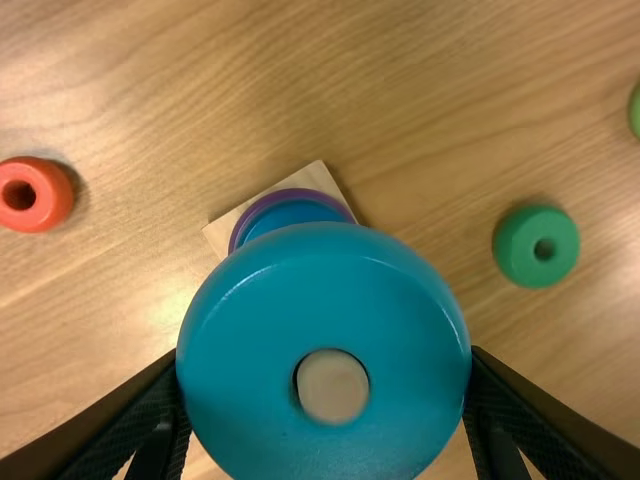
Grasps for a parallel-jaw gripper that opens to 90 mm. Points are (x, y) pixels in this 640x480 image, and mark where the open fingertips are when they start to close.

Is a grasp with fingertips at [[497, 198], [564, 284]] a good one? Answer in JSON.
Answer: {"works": true}

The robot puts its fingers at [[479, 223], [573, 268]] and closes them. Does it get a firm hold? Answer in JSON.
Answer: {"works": true}

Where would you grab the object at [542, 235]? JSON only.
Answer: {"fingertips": [[512, 298], [545, 191]]}

